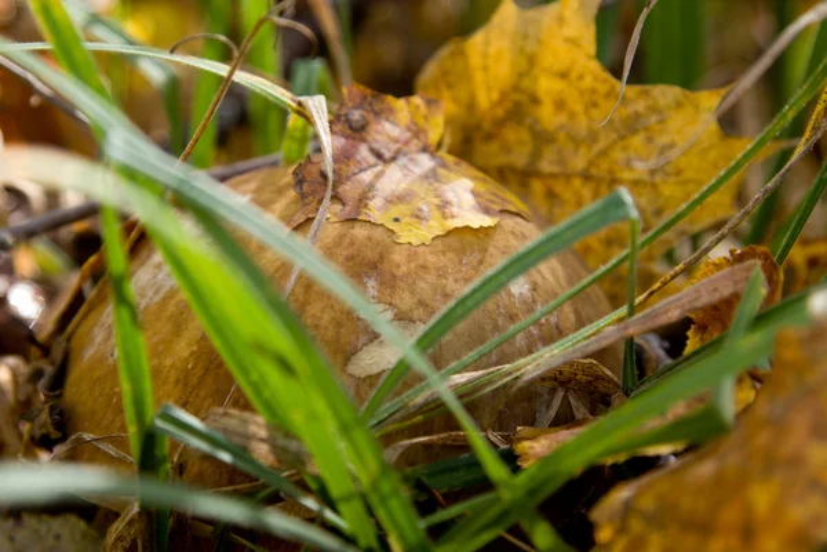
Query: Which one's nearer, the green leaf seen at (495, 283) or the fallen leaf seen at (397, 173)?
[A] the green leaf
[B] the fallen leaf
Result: A
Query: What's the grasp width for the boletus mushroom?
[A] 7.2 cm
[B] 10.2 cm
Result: B
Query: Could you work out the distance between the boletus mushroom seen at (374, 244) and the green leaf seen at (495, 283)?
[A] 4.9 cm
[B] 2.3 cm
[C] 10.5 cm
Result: A
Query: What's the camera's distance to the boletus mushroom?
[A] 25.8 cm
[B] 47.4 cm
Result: A
